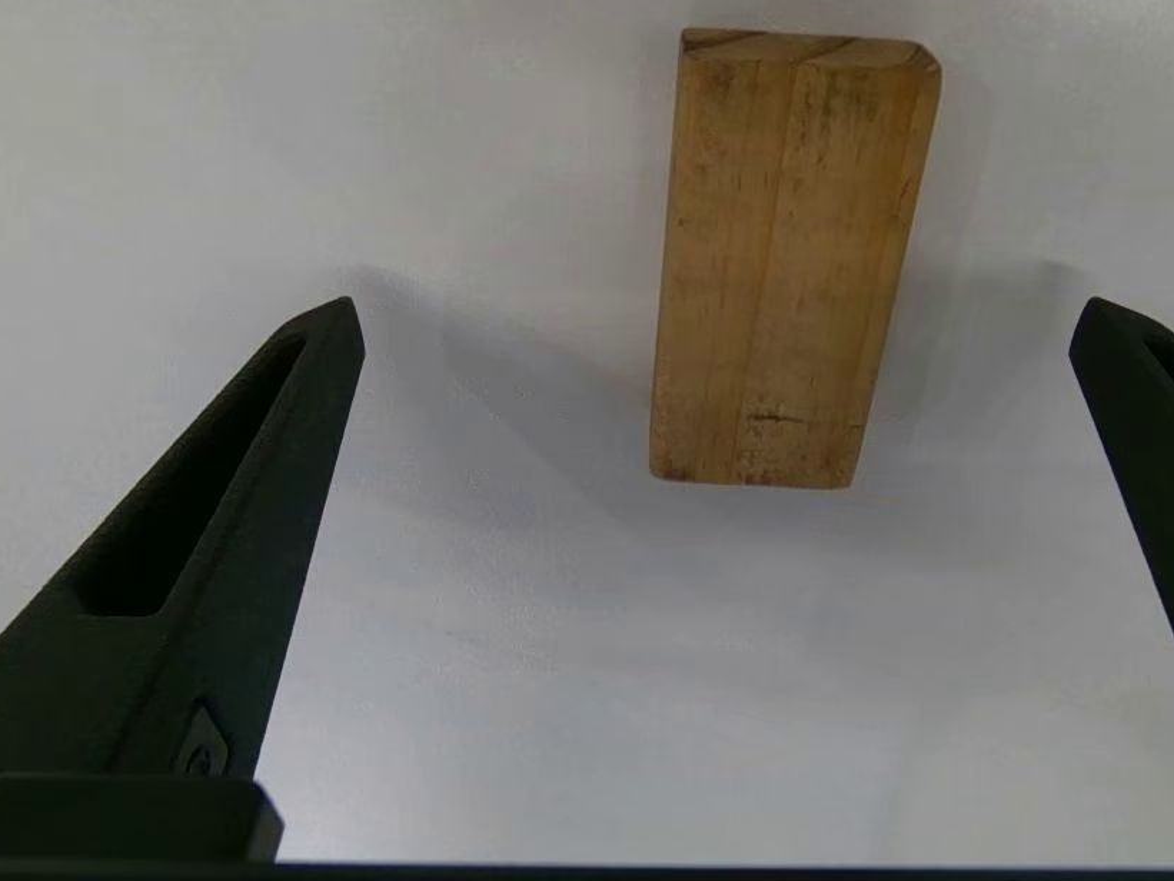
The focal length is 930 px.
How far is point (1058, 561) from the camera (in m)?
0.174
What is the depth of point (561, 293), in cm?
14.9
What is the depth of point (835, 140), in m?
0.112
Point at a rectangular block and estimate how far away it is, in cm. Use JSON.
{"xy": [807, 110], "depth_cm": 11.0}
